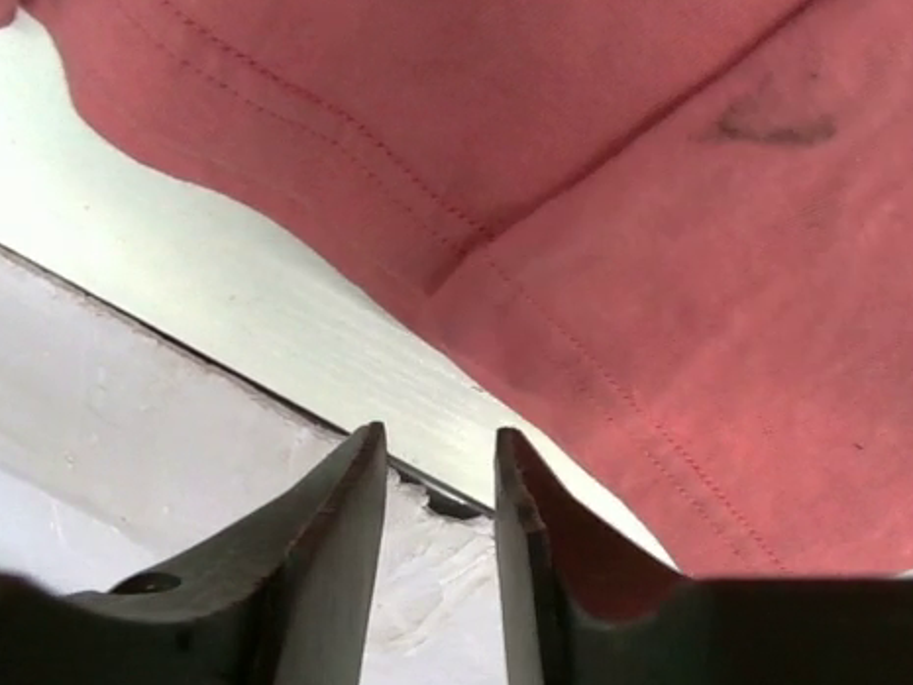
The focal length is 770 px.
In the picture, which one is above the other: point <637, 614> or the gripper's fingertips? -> the gripper's fingertips
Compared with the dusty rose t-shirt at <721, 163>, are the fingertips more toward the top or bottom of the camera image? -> bottom
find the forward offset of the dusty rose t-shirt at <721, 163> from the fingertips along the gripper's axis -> 0.023 m
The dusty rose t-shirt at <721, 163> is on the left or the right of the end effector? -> right
